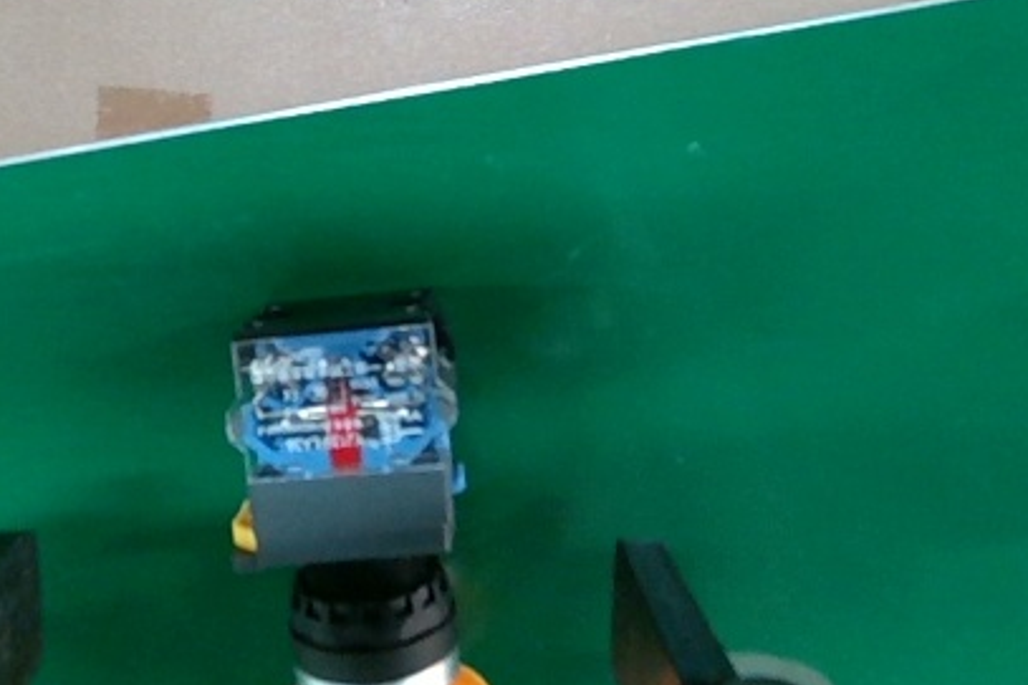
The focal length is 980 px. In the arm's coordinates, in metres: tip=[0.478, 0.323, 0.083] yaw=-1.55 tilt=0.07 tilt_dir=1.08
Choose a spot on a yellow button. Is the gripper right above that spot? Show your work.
Yellow button: pixel (349, 484)
Going straight down, the gripper lands at: (336, 565)
Error right in the picture ≈ 0.004 m
Error up in the picture ≈ 0.019 m
Picture right, in the arm's axes = (cos(yaw), sin(yaw)) = (cos(-1.55), sin(-1.55)) = (0.021, -1.000)
Picture up, in the arm's axes = (-sin(yaw), cos(yaw)) = (1.000, 0.021)
Move = error right × picture right + error up × picture up = 0.004 × (0.021, -1.000) + 0.019 × (1.000, 0.021) = (0.019, -0.004) m
Target = tip + move = (0.478, 0.323) + (0.019, -0.004) = (0.497, 0.319) m
Distance to move = √(0.019² + (-0.004)²) = 0.019 m
Lined up (within 0.02 m)? 0.019 < 0.02, so yes
